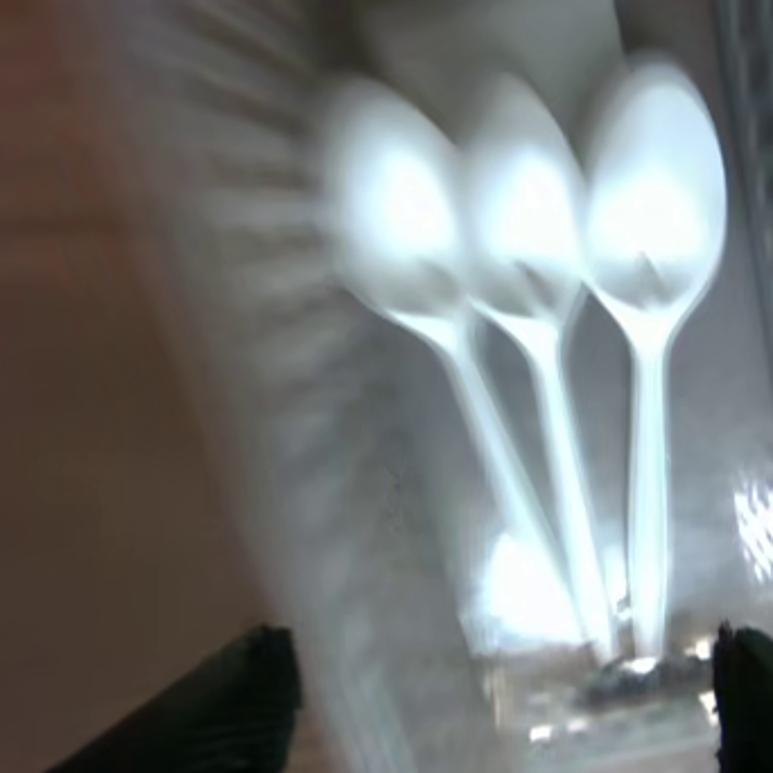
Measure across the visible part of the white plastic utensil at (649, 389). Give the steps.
True size ≈ 16.3 cm
Endpoints: (640, 656), (662, 60)
Apparent size = √((662 − 640)² + (656 − 60)²) = 596 px
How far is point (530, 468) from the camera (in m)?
0.205
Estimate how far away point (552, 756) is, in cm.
23.0
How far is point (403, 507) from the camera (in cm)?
20.1
